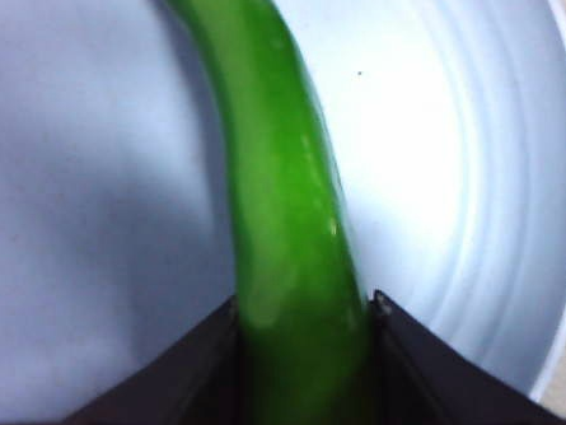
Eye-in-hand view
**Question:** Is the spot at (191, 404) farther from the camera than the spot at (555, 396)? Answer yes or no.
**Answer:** no

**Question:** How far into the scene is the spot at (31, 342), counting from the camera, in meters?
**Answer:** 0.175 metres

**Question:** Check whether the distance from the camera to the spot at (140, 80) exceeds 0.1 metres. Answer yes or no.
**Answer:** yes

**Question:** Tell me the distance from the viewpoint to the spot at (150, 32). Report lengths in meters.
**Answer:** 0.187 metres

